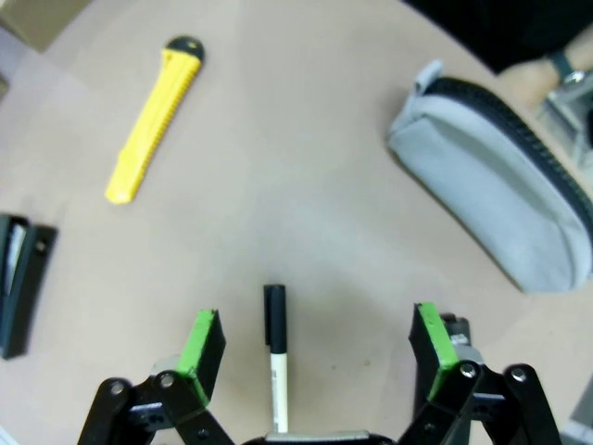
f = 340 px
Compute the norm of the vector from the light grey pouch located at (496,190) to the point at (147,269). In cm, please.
About 26.4 centimeters.

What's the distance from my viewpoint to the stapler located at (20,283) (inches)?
About 7.8 inches.

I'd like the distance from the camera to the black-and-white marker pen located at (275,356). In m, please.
About 0.232 meters.

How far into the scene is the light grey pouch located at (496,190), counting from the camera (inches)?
About 8.5 inches.

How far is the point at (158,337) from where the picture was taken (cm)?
About 23.2 centimeters.

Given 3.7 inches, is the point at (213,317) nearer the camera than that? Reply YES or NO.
NO.

